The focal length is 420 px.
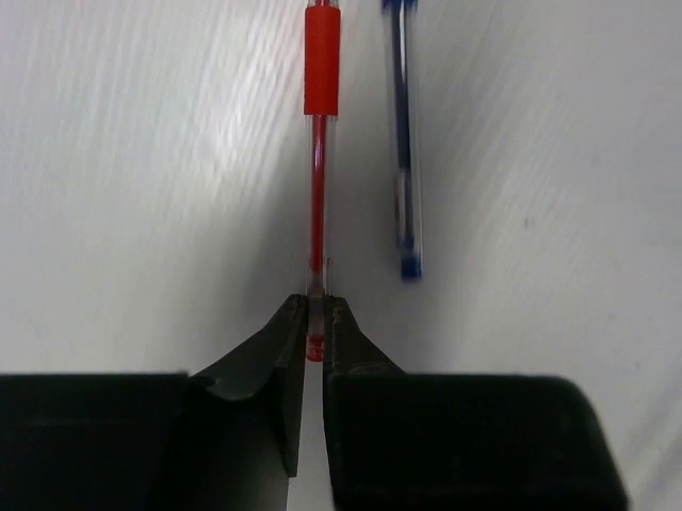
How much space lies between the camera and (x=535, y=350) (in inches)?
6.39

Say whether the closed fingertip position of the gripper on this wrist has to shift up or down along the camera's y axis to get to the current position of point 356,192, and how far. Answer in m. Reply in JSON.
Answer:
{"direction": "up", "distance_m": 0.039}

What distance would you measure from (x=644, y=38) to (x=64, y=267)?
202 millimetres

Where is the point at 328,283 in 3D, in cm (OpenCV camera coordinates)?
(-0.1, 0.9, 14.8)

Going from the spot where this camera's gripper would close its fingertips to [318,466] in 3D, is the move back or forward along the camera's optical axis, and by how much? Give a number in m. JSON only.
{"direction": "forward", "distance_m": 0.024}

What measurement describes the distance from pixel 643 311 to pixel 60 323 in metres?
0.217

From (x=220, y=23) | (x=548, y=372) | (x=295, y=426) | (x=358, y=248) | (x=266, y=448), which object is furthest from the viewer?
(x=548, y=372)

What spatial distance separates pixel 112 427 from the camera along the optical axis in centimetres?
3.2

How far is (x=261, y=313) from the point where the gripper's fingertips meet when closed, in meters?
0.021

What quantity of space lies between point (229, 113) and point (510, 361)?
0.137 meters

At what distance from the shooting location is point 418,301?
15.3 cm

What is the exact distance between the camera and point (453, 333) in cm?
15.8

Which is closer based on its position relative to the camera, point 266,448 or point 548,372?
point 266,448

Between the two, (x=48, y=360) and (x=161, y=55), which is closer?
(x=161, y=55)

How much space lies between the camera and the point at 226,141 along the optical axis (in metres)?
0.132

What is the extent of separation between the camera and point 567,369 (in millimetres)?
166

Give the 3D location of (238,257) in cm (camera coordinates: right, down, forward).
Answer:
(-3.3, -0.1, 14.4)

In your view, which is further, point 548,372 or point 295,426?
point 548,372

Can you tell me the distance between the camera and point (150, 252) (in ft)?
0.465

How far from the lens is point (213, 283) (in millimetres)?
146

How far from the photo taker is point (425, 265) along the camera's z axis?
149mm

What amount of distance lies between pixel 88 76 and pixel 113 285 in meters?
0.068

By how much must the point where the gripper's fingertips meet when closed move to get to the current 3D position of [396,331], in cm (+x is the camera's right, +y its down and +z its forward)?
(2.9, 1.0, 0.7)

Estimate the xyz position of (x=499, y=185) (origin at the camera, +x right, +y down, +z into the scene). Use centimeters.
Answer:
(5.6, -2.5, 14.1)

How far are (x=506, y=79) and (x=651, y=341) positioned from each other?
119 millimetres

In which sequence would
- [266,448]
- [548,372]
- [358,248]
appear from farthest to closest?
[548,372] → [358,248] → [266,448]

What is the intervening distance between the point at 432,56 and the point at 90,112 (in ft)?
0.349
